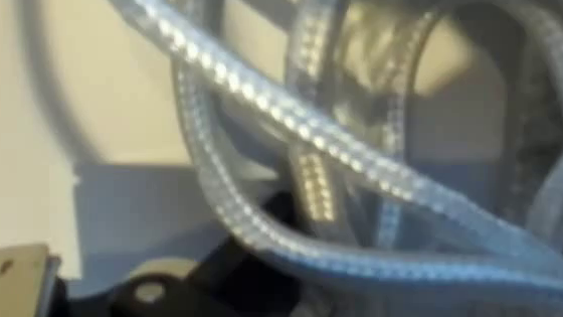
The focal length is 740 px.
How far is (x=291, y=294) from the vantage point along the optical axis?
13.2cm

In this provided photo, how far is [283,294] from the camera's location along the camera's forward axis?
13.0 cm

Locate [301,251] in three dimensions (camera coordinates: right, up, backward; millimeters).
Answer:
(3, -15, -124)

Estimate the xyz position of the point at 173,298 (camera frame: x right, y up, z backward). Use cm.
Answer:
(-1.5, -2.0, -10.8)

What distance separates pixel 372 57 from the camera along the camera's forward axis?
0.470ft

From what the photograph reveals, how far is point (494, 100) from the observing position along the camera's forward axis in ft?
0.494

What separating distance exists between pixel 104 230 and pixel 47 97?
0.032 m

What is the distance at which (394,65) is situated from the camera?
0.143 metres

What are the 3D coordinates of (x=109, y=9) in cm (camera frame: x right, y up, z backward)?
(-3.5, 3.1, -15.3)

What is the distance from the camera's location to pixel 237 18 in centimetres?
15.2

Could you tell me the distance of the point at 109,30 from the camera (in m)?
0.155

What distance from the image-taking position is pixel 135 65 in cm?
15.7

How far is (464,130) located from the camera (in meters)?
0.153

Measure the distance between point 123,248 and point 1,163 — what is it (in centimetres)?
3.2
